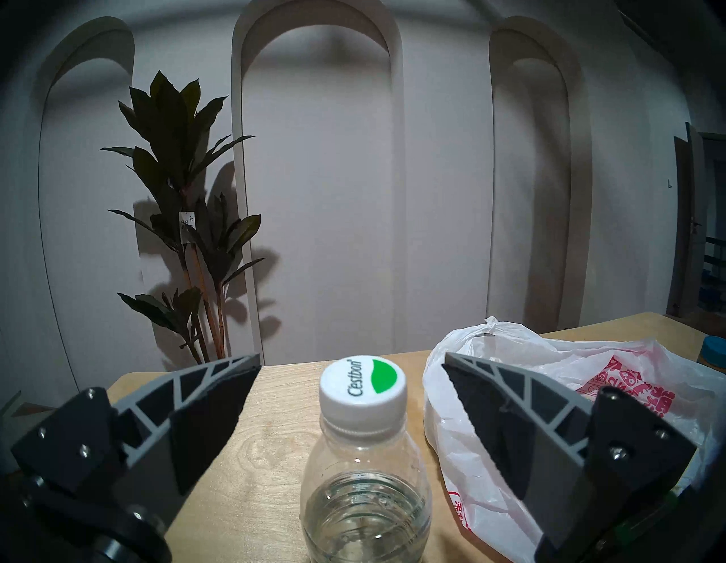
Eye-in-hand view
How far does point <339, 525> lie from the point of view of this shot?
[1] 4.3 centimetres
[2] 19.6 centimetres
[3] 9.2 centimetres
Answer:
[3]
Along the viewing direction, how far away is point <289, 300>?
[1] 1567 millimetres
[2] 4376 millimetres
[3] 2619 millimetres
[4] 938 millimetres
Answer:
[1]
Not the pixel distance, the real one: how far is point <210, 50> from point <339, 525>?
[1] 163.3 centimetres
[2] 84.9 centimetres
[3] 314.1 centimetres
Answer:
[1]
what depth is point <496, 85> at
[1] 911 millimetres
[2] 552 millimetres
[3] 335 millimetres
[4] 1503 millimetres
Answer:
[4]
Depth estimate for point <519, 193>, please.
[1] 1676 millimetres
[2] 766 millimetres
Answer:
[1]
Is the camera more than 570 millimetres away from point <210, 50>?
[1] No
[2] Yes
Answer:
[2]
